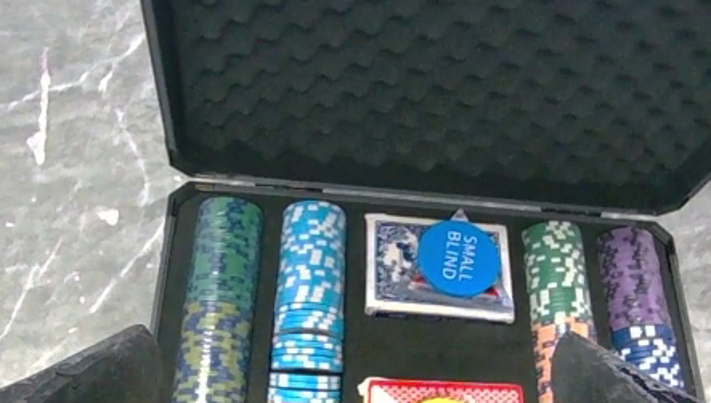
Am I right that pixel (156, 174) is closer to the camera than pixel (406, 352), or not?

no

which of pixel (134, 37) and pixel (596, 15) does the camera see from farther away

pixel (134, 37)

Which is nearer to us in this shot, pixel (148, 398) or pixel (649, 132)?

pixel (148, 398)

